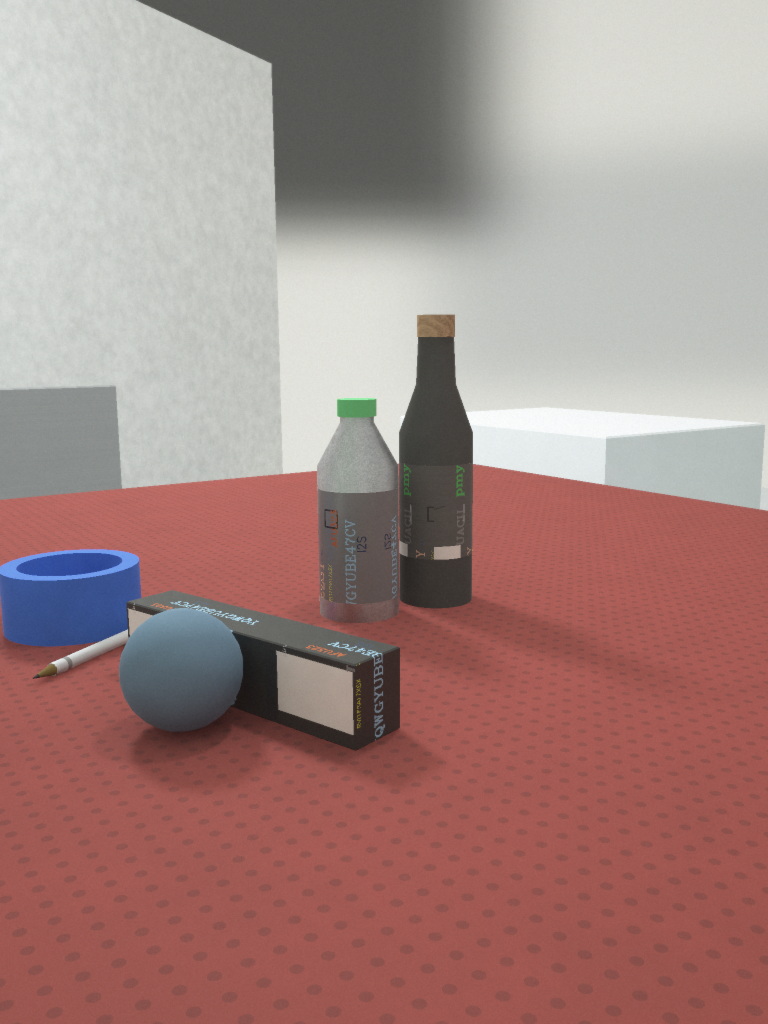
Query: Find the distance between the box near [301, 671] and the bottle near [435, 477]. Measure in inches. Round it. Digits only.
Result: 10
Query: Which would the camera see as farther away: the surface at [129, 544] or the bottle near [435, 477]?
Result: surface at [129, 544]
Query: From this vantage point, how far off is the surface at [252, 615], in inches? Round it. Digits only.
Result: 22
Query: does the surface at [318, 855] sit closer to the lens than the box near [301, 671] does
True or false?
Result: True.
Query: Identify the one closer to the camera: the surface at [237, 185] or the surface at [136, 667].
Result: surface at [136, 667]
